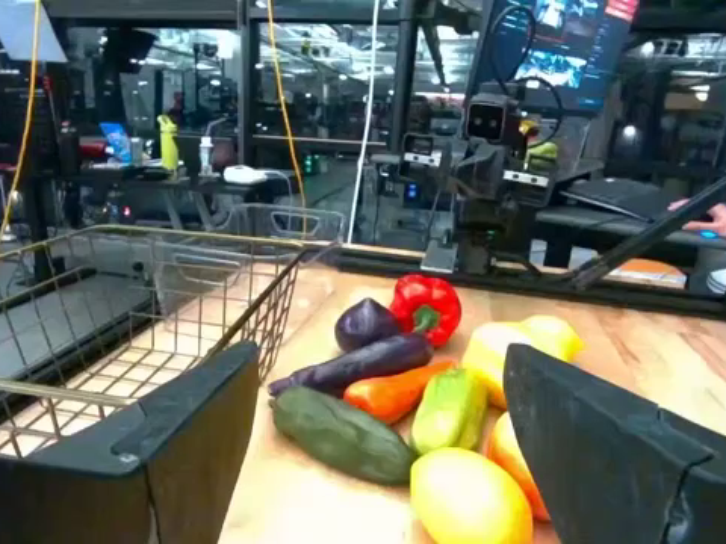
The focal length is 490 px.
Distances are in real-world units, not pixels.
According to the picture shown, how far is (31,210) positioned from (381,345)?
9.182 feet

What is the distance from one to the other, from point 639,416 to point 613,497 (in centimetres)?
1.3

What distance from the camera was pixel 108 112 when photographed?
3.50 meters

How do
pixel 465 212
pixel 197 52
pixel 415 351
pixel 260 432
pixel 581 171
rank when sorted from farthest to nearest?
1. pixel 197 52
2. pixel 581 171
3. pixel 465 212
4. pixel 415 351
5. pixel 260 432

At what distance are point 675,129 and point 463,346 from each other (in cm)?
367.0

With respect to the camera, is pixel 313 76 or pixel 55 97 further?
pixel 313 76

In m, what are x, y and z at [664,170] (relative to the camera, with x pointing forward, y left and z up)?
(3.488, -2.100, 0.711)

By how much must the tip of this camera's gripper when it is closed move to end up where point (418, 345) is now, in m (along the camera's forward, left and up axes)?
(0.355, -0.046, -0.049)

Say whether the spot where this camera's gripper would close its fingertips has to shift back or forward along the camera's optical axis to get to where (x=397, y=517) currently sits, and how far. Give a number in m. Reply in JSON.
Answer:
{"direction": "forward", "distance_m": 0.197}

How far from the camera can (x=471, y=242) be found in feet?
2.46

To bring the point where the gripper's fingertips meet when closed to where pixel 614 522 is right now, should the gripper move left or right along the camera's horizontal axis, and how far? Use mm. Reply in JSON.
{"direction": "right", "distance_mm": 31}

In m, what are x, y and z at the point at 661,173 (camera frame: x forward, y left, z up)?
(3.496, -2.084, 0.691)

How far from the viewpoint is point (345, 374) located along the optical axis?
0.42 m

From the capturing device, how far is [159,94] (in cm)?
349.0

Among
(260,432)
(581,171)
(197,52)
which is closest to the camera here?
(260,432)

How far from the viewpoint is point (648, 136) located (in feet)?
11.37

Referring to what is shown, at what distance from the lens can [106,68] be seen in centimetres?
340.9

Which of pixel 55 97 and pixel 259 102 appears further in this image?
pixel 259 102

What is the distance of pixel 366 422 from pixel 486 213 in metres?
0.44

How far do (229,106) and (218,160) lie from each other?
1392 millimetres

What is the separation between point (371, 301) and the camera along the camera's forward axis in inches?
20.32

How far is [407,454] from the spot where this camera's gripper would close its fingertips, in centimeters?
25.3

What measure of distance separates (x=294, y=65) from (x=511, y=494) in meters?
3.74

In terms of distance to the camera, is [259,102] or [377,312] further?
[259,102]

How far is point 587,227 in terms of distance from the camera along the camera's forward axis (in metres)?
0.98

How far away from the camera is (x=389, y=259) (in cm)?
81.6

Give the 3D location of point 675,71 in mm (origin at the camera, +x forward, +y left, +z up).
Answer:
(3314, -2064, 1326)
